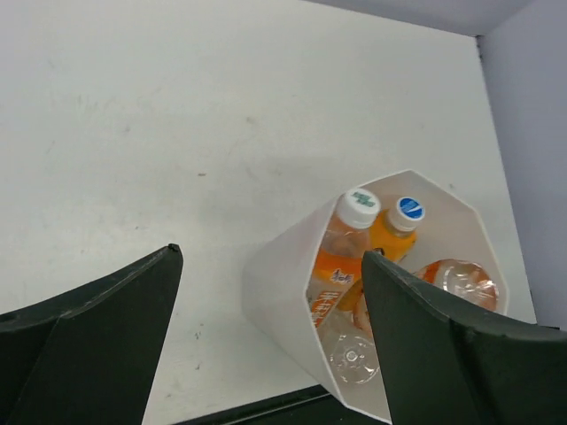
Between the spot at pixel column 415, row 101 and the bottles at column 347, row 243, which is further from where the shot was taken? the spot at pixel column 415, row 101
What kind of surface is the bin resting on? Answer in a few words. A plain white surface
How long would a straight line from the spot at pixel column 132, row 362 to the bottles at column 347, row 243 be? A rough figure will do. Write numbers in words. twenty-one centimetres
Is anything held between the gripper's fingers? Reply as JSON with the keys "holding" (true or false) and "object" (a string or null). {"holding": false, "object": null}
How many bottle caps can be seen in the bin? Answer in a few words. Two caps
